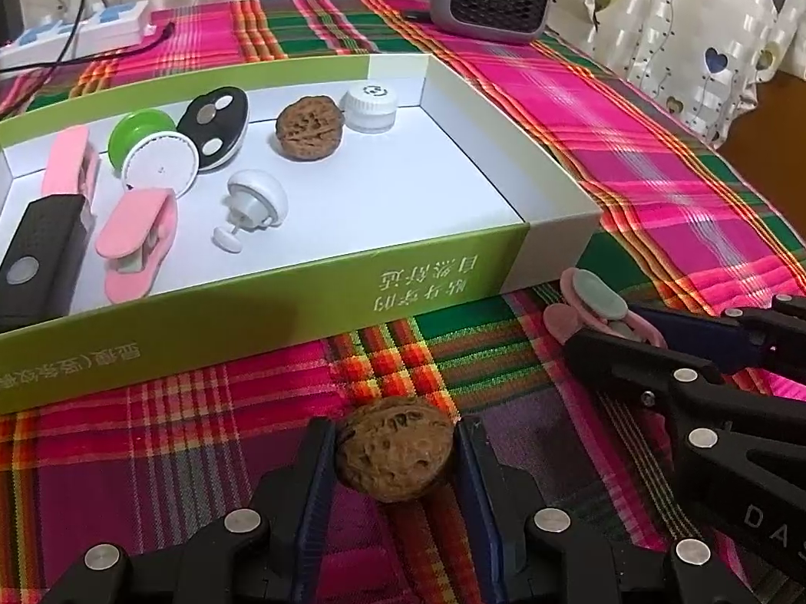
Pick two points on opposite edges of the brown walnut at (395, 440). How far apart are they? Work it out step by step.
Actual span: about 2.6 cm
Edges: (395, 396), (395, 503)
Apparent span = 503 - 396 = 107 px
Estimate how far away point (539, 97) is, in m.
0.31
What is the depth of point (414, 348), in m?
0.15
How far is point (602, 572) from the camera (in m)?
0.06
